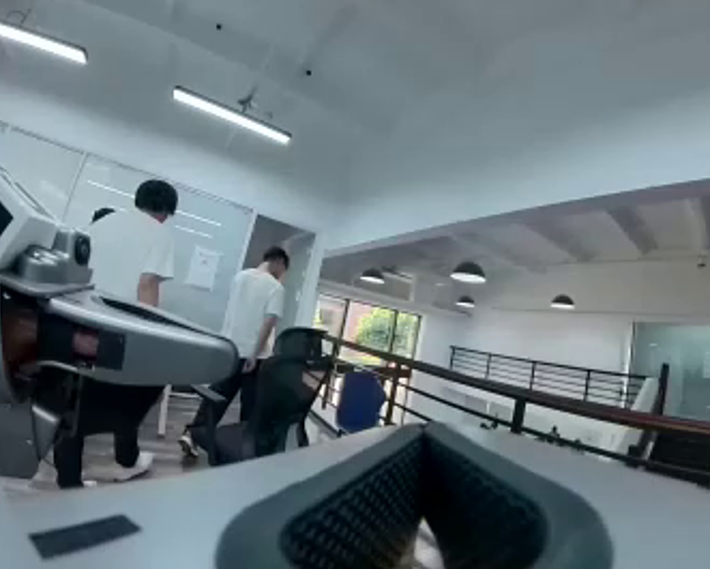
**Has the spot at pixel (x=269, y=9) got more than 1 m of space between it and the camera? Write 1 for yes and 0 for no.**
1

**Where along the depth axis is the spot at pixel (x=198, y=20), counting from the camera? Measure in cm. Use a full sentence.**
From where the picture was taken, the spot at pixel (x=198, y=20) is about 263.9 cm away.

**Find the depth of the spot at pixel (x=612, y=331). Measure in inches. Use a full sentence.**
The camera sees the spot at pixel (x=612, y=331) at a depth of 207.7 in.

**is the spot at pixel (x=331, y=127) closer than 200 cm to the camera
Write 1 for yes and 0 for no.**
0

